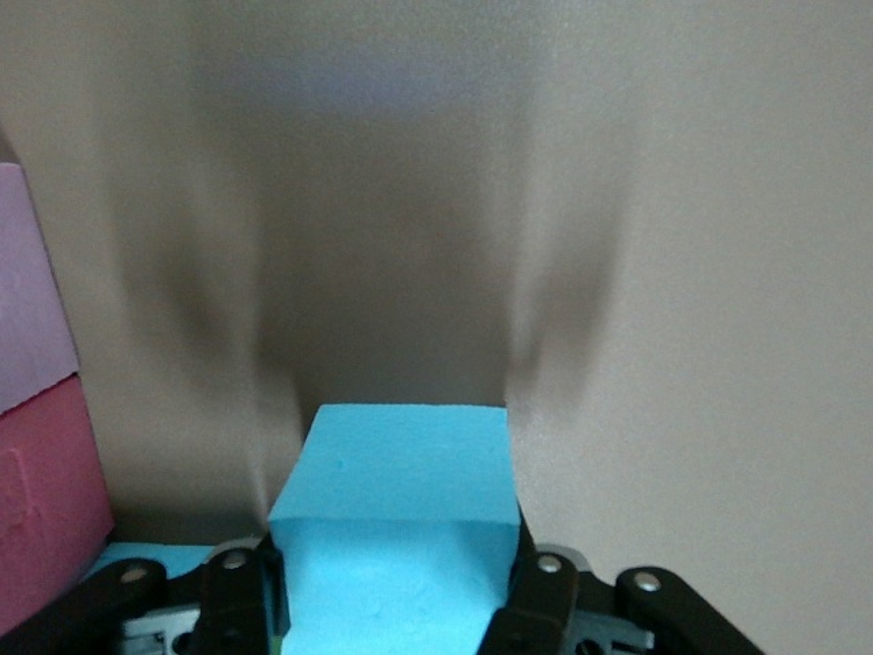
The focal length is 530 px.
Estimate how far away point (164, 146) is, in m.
0.142
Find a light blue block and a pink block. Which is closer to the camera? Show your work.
Light blue block: pixel (396, 512), depth ≈ 11.8 cm
Pink block: pixel (56, 519), depth ≈ 16.0 cm
Depths: 11.8 < 16.0
Closer: light blue block
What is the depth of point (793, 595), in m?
0.191
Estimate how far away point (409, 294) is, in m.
0.155
